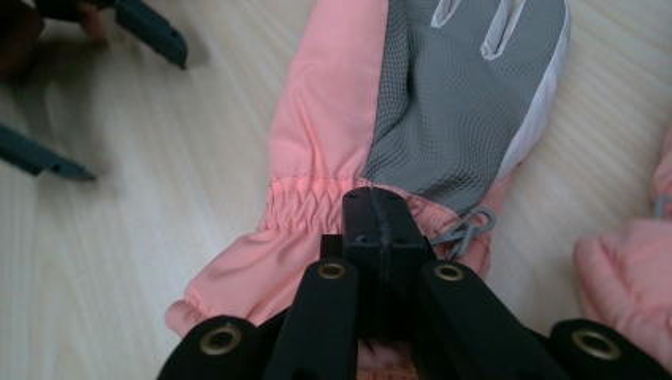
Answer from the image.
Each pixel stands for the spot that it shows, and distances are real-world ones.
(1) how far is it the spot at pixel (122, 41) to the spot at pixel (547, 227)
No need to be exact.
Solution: About 27 cm.
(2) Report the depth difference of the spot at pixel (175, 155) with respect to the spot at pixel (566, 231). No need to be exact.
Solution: About 5 cm.
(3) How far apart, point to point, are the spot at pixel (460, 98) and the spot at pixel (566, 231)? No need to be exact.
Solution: About 7 cm.
